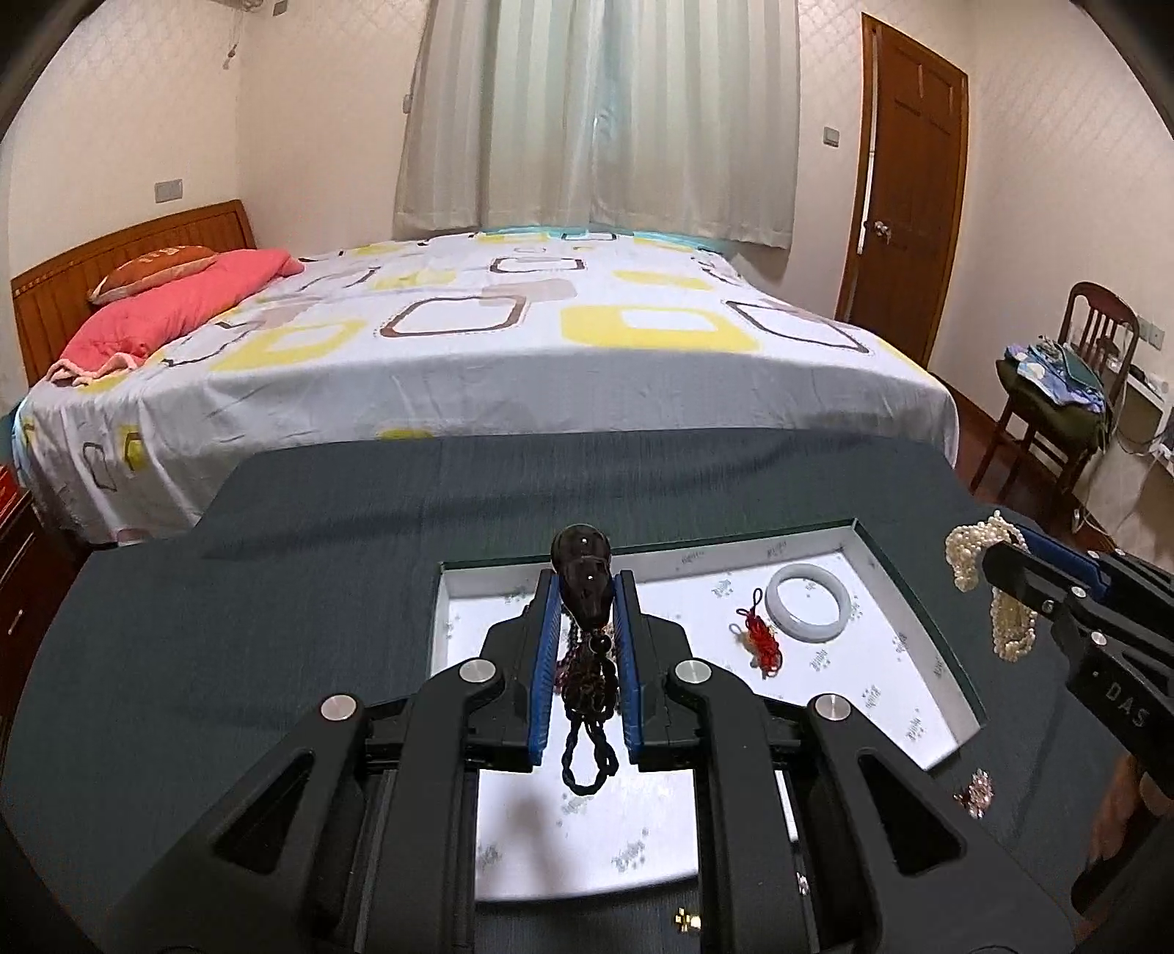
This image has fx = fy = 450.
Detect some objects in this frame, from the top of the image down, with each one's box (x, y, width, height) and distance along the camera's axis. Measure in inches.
bed: [13, 202, 945, 343]; 22.6 in
white jade bangle: [765, 564, 87, 79]; 10.8 in

